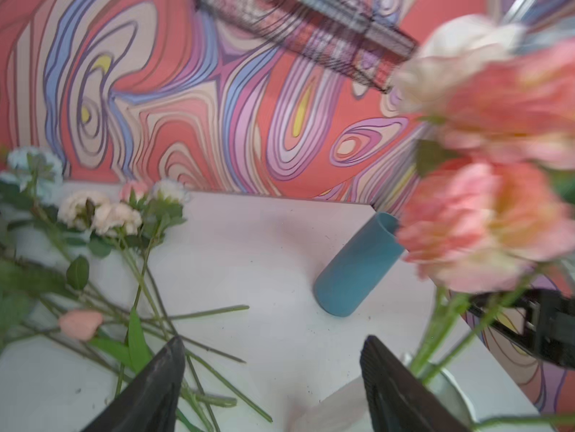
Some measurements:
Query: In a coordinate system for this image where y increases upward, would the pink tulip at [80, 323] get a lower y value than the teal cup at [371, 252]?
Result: yes
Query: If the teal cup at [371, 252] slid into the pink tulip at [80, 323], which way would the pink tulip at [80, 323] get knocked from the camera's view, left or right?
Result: left
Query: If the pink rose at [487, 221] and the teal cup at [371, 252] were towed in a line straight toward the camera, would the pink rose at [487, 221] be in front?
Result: yes
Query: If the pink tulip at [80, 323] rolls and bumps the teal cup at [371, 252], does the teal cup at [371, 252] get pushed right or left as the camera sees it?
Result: right
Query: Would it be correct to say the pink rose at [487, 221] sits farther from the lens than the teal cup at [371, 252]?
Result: no
